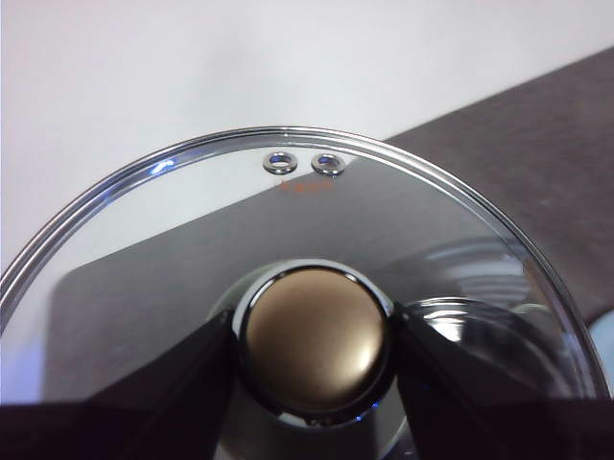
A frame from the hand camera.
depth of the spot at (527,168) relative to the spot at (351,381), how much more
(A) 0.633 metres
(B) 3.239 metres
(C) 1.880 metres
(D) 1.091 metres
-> (A)
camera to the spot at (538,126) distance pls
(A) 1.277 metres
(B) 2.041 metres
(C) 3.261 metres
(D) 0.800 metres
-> (D)
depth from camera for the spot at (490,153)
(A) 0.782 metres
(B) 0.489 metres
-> (A)
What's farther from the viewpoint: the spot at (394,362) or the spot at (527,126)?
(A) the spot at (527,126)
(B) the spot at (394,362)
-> (A)
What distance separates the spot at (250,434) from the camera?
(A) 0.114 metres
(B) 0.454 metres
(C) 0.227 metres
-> (A)
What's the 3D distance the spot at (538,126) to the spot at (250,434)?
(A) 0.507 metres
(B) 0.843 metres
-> (B)
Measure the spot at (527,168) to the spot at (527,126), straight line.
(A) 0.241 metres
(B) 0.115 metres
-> (B)
